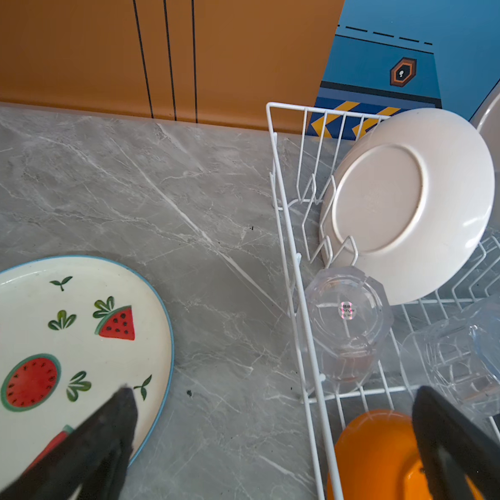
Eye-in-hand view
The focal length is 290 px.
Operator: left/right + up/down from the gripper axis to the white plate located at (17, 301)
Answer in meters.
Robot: Shift 0.238 meters left and 0.078 meters down.
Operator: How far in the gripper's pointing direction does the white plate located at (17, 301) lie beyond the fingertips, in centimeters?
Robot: 15.5 centimeters.
